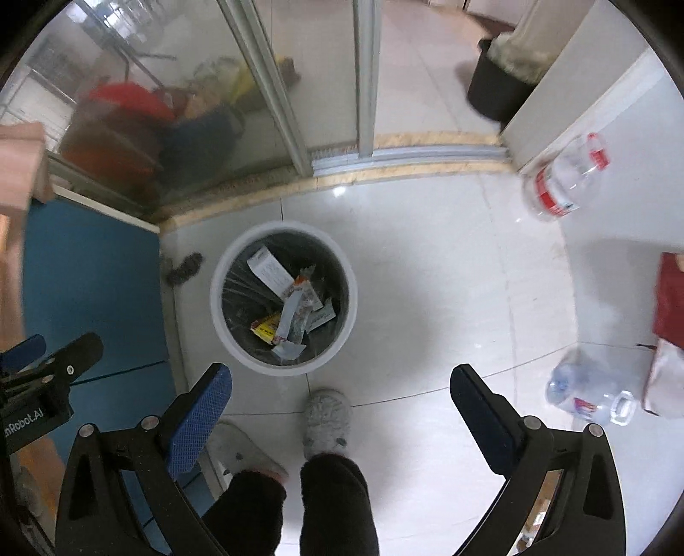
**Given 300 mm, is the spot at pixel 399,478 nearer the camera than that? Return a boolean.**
false

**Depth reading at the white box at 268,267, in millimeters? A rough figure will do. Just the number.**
473

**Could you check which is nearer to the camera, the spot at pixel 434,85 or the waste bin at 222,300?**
waste bin at 222,300

